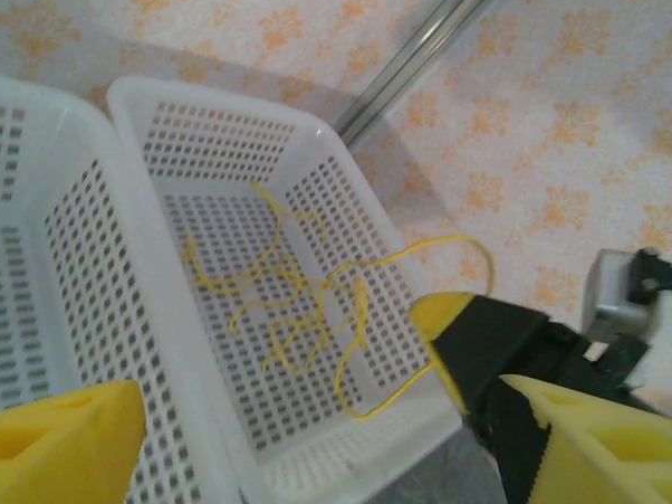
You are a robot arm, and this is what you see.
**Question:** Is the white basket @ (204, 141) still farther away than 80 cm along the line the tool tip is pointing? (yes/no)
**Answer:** No.

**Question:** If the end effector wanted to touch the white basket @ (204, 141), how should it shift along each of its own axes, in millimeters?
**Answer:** Left by 110 mm, then down by 32 mm, then forward by 361 mm.

